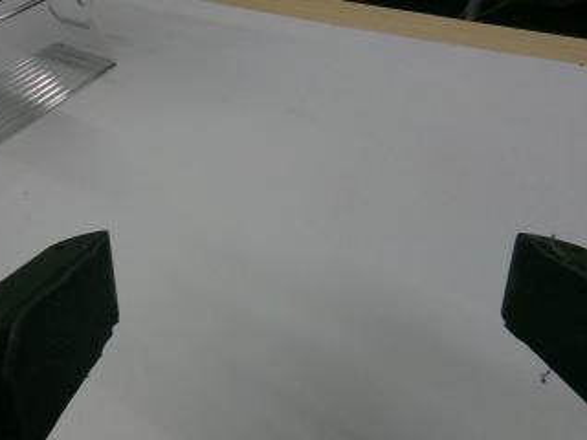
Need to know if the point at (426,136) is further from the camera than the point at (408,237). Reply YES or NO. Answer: YES
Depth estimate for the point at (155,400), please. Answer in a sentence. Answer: Judging by eye, the point at (155,400) is 168 millimetres from the camera.
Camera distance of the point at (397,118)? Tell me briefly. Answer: The scene depth at the point at (397,118) is 279 millimetres.
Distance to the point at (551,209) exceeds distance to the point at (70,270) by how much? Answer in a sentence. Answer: The difference in camera distance, the point at (551,209) minus the point at (70,270), is 153 millimetres.
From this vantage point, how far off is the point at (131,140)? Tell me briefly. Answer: The scene depth at the point at (131,140) is 281 millimetres.
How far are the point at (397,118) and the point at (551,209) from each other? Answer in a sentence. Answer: Measured point to point, the point at (397,118) and the point at (551,209) are 110 millimetres apart.
